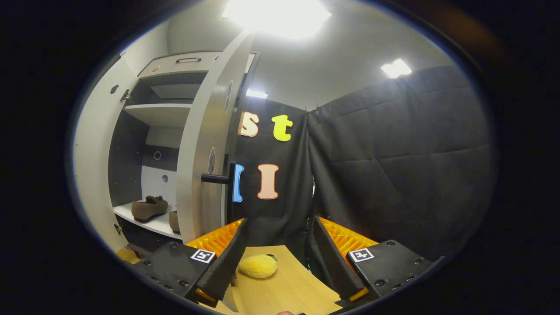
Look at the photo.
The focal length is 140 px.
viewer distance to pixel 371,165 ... 26.7 in
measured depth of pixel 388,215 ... 20.0 in
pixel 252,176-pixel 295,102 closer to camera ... pixel 252,176
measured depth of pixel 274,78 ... 52.5 in
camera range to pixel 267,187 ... 43.0 in
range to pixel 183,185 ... 3.4 in
